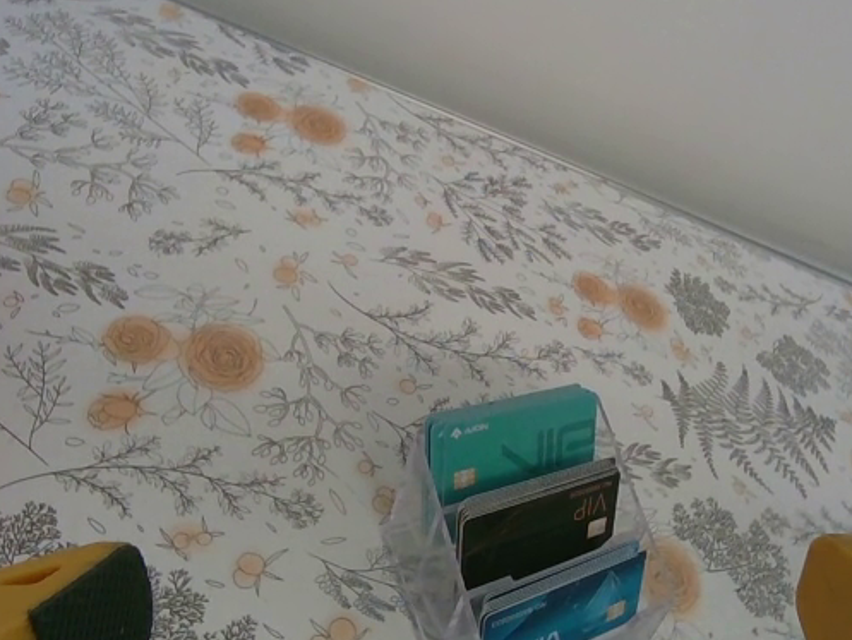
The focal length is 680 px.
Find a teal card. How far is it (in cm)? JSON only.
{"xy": [492, 445], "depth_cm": 29.5}
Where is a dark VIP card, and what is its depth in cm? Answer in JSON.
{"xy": [516, 536], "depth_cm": 28.5}
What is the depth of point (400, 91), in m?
0.543
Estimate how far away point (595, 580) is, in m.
0.292
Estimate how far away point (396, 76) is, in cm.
58.4
